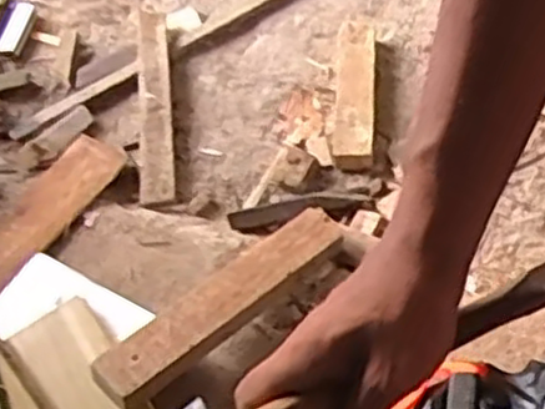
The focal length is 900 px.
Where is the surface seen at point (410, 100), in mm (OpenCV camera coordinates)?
(208, -155, 1341)

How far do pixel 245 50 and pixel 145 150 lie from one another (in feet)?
0.865

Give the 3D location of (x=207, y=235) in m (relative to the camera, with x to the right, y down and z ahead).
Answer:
(-0.088, 0.043, 1.255)

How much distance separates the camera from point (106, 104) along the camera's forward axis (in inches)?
55.62

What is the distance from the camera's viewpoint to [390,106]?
4.394ft

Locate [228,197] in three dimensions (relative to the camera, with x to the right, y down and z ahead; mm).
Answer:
(-61, -9, 1307)

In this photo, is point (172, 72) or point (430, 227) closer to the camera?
point (430, 227)

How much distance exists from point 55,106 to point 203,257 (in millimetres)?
379

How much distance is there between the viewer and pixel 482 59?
404 mm

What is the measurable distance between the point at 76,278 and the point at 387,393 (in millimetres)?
802

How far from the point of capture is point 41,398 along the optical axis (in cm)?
104.6

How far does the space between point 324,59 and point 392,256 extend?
1022 mm

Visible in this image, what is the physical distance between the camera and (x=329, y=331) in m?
0.427

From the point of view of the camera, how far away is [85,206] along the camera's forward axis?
1.289 meters

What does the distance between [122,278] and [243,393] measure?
758 mm

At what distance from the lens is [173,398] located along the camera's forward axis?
3.675 ft

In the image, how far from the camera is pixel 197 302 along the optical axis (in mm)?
1092

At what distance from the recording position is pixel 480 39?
40.1 cm

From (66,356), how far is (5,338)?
7.7cm
